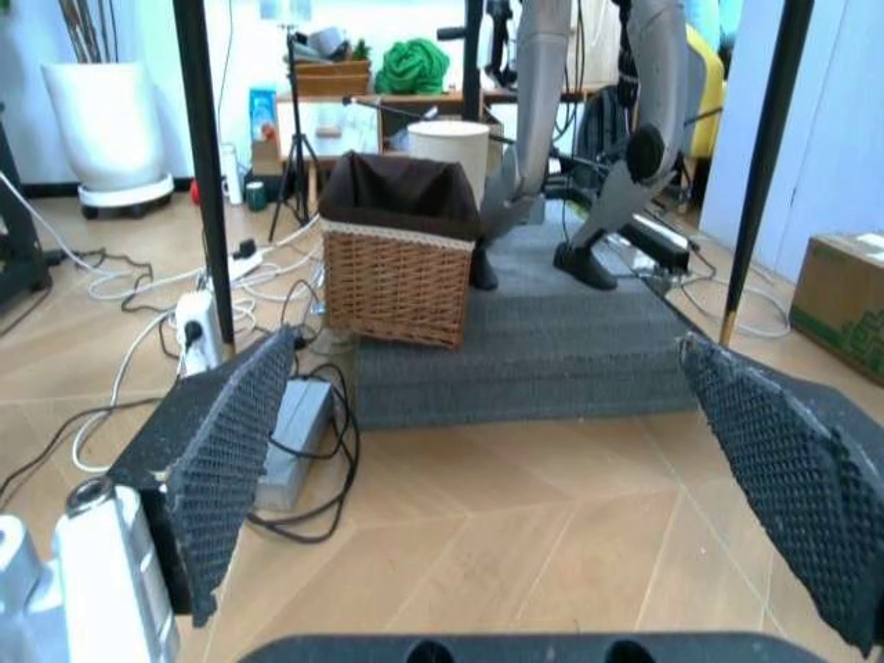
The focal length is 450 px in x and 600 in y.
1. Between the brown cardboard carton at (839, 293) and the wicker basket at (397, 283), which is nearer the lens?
The wicker basket, I think.
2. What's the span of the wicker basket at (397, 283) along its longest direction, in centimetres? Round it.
close to 28 centimetres
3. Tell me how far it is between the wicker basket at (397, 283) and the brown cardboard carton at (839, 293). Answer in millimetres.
1165 millimetres or so.
